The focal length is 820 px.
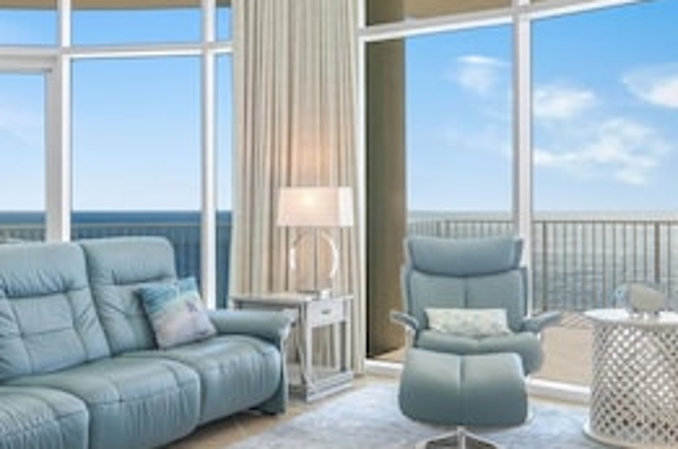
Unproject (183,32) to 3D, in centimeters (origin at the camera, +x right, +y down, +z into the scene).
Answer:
(-113, -138, 574)

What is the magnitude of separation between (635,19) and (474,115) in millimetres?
1184

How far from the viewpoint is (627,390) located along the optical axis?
3906 mm

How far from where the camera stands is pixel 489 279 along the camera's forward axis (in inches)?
177

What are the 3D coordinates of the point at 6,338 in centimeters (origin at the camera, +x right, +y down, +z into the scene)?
(-142, 49, 337)

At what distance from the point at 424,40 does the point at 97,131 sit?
2432 millimetres

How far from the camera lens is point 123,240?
13.9 ft

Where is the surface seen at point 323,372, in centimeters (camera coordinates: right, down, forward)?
(-11, 89, 499)

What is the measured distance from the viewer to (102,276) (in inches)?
157

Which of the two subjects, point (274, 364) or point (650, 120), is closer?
point (274, 364)

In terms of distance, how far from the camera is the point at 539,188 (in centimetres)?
501

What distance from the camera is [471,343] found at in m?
4.03

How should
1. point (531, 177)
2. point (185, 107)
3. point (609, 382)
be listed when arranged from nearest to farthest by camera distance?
point (609, 382) < point (531, 177) < point (185, 107)

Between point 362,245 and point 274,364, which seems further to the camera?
point 362,245

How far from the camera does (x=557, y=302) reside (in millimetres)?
6091

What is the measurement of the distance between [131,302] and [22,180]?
7.22 feet

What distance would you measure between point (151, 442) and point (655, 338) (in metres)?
2.26

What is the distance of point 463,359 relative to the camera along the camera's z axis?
362 centimetres

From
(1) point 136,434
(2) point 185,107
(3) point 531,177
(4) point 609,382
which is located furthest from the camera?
(2) point 185,107

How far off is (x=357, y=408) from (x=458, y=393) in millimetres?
1258

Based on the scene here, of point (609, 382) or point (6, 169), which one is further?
point (6, 169)

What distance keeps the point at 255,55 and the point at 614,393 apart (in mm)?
3027

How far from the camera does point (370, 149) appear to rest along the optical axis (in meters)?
5.65
